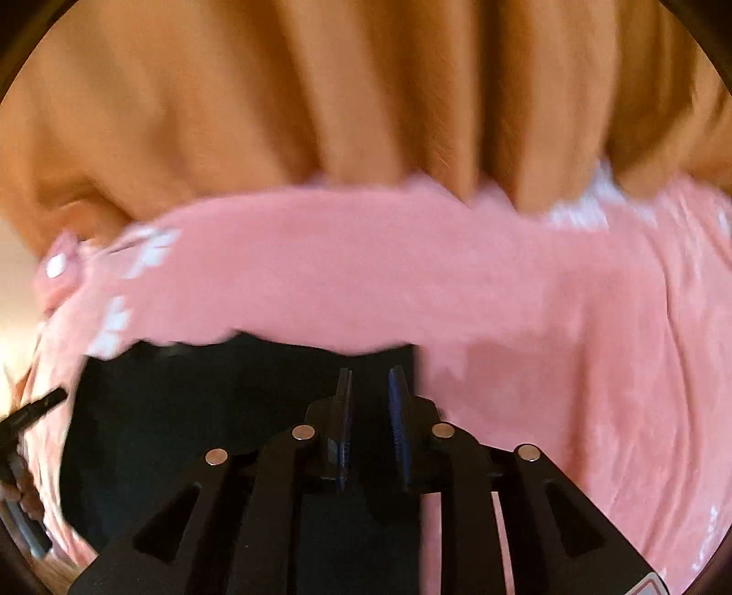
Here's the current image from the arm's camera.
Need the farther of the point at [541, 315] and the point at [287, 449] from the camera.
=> Between the point at [541, 315] and the point at [287, 449], the more distant from the lens is the point at [541, 315].
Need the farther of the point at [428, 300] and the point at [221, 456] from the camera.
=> Between the point at [428, 300] and the point at [221, 456], the more distant from the lens is the point at [428, 300].
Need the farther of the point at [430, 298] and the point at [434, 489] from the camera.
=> Between the point at [430, 298] and the point at [434, 489], the more distant from the lens is the point at [430, 298].
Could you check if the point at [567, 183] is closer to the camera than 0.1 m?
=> no
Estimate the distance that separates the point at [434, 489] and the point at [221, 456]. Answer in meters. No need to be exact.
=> The point at [434, 489] and the point at [221, 456] are 0.07 m apart.
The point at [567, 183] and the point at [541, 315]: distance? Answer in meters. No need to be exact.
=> The 3D distance between the point at [567, 183] and the point at [541, 315] comes to 0.16 m.
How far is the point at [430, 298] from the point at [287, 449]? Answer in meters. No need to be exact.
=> The segment joining the point at [430, 298] and the point at [287, 449] has a length of 0.18 m.
